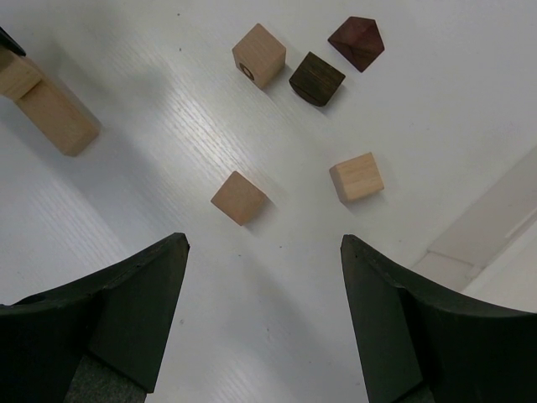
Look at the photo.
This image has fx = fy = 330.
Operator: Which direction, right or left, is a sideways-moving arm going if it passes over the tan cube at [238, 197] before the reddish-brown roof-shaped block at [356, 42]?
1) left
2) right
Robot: 2) right
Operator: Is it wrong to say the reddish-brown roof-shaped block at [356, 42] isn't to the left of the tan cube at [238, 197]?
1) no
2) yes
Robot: 1) no
